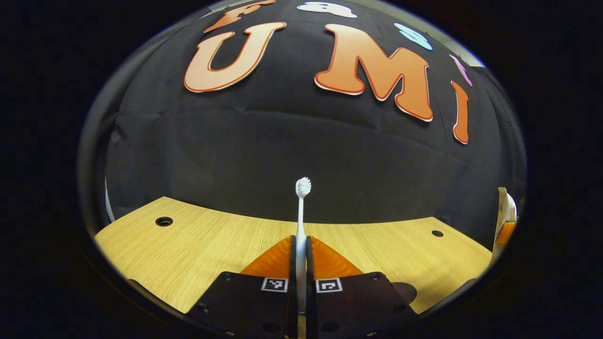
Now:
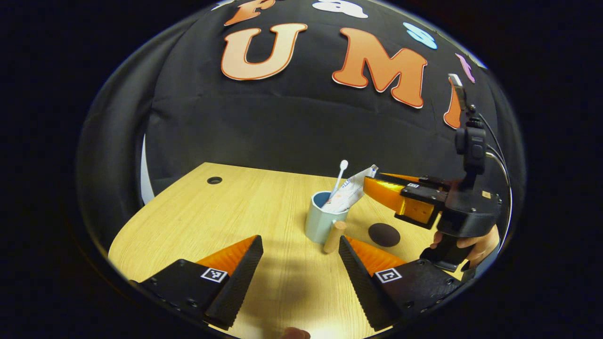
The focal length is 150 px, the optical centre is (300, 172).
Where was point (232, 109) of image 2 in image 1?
[187, 130]
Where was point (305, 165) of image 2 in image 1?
[281, 208]
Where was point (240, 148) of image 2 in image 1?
[197, 182]
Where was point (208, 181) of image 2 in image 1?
[157, 221]
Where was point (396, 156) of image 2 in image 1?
[405, 187]
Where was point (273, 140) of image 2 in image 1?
[235, 173]
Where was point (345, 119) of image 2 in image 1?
[335, 141]
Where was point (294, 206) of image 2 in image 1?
hidden
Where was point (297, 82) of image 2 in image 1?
[267, 90]
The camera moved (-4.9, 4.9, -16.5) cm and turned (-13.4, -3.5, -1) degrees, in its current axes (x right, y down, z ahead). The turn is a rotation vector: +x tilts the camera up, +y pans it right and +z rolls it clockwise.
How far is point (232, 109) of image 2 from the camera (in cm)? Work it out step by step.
Match in image 1: (187, 130)
Lens distortion: too large to triangulate
Estimated depth ~ 46.9 cm
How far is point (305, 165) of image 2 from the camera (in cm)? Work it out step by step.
Match in image 1: (281, 208)
Lens distortion: small
With the camera's turn undone = (281, 208) rotated by (13.4, 3.5, 1) degrees = (290, 172)
Parallax in x = 290 - 305 = -15 px
Pixels from centre = 290 - 300 = -10 px
Depth = (focal length * move right - pixels from centre * move ahead) / parallax = (150 * (-4.9) - (-10) * (-16.5)) / (-15) = (-735 - 165) / (-15) = -900 / (-15) = 60.0 cm
